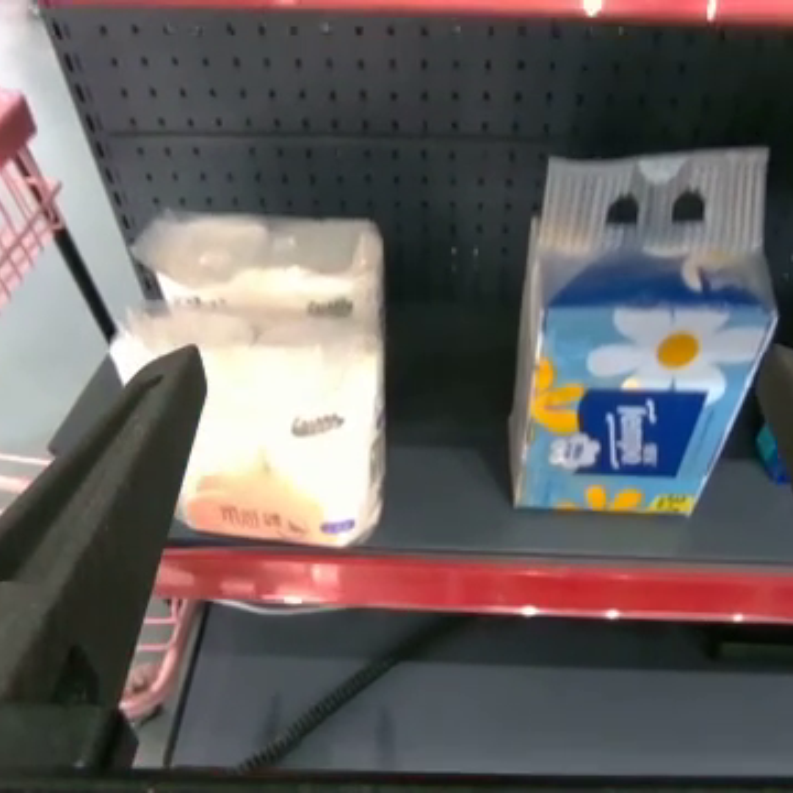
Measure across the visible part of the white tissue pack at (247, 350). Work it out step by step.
True span: about 22.9 cm
Endpoints: (247, 219), (247, 536)
Span in pixels = 536 - 219 = 317 px
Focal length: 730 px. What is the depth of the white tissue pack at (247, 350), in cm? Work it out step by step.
Depth = focal length * true span / span in pixels = 730 * 22.9 / 317 = 52.7 cm
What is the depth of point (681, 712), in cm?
85.3
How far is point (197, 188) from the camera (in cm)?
64.9
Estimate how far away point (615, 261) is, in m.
0.429
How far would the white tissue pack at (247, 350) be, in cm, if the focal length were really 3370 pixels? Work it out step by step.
Depth = focal length * true span / span in pixels = 3370 * 22.9 / 317 = 243.4 cm
